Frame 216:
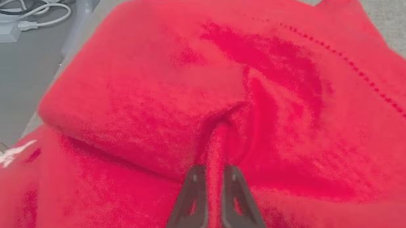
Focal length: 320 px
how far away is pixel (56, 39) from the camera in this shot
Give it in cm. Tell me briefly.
Somewhere near 80.0 centimeters.
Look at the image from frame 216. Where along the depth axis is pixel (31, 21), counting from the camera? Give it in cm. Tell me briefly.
Roughly 84.2 centimeters from the viewpoint.
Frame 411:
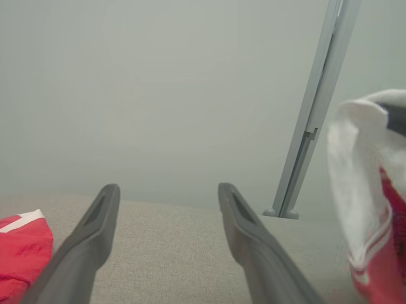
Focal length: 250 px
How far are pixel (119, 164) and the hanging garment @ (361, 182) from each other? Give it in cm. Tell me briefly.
That's roughly 63.3 centimeters.
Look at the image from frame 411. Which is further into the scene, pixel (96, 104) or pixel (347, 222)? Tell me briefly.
It would be pixel (96, 104).
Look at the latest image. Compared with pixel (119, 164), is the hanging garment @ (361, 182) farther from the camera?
No
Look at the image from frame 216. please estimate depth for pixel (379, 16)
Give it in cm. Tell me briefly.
I'd say 21.3 centimeters.
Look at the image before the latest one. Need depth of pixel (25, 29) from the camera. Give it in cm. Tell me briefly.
About 83.5 centimeters.
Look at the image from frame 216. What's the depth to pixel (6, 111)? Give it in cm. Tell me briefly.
That's 70.7 centimeters.
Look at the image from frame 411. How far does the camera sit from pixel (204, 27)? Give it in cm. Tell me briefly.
61.6 centimeters or so.
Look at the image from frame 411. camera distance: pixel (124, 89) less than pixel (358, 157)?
No
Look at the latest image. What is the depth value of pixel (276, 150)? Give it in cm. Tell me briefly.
I'd say 71.9 centimeters.
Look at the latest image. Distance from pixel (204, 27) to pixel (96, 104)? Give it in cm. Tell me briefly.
I'd say 32.8 centimeters.
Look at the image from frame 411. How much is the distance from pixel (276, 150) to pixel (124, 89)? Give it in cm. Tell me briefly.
Looks like 43.9 centimeters.
